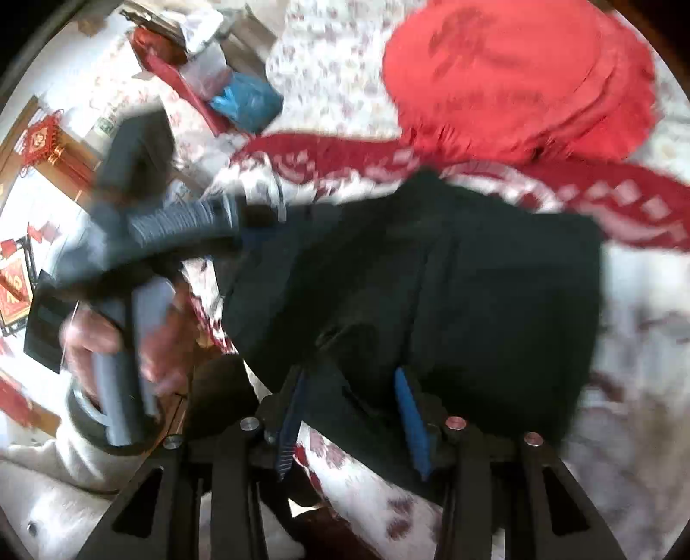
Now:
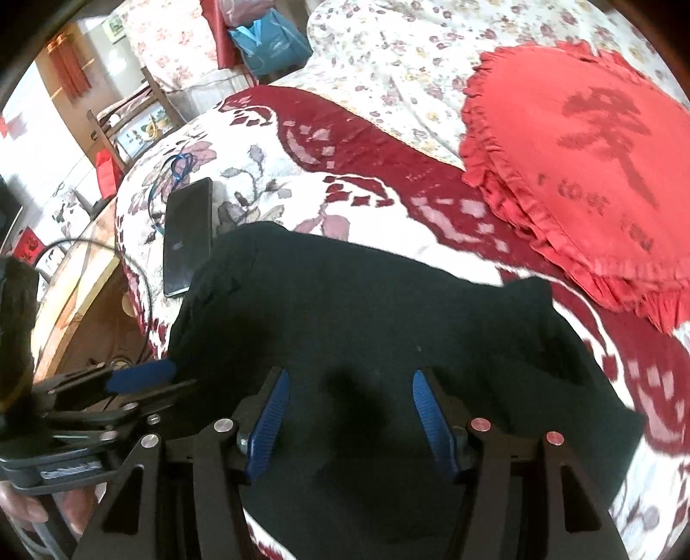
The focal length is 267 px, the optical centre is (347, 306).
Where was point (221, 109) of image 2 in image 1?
[229, 166]
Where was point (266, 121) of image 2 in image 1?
[261, 161]
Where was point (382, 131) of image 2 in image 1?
[347, 136]
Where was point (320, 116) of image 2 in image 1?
[298, 144]
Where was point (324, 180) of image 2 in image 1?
[313, 185]
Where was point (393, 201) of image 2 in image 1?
[354, 178]
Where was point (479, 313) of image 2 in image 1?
[389, 204]
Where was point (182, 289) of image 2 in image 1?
hidden
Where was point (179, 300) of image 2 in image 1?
hidden
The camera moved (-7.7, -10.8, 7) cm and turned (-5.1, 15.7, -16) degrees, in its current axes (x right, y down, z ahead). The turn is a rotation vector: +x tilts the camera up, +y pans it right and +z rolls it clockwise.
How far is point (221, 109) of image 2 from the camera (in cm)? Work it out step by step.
Same point in image 1: (229, 166)
Lens distortion: too large to triangulate
Estimated depth ≈ 40.8 cm
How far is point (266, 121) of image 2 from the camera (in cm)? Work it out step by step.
Same point in image 1: (261, 161)
Lens distortion: too large to triangulate
Estimated depth ≈ 33.8 cm
